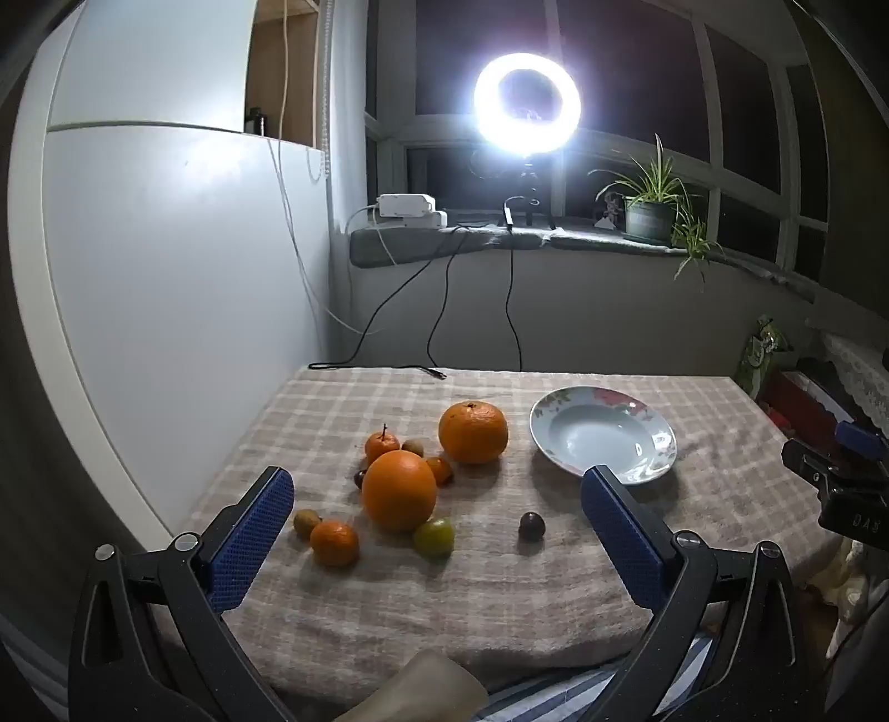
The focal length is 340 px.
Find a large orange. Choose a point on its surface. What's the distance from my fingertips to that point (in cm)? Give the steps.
Where the fingertips would meet: at (438, 458), depth ≈ 13.1 cm
Large orange: at (473, 432), depth ≈ 33.1 cm
Forward = object depth − fingertip depth = 33.1 − 13.1 = 20.0 cm
Right of the fingertips ≈ 3.5 cm
Down from the fingertips ≈ 2.7 cm
Total distance = √(forward² + right² + down²) = √(20.0² + 3.5² + 2.7²) = 20.5 cm
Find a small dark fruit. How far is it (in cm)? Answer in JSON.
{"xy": [532, 527], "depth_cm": 26.1}
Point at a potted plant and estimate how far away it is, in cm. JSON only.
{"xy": [653, 201], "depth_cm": 64.0}
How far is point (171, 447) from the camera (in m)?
0.272
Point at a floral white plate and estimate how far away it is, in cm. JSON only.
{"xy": [584, 427], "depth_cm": 39.2}
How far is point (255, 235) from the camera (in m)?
0.420
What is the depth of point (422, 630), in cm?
19.2
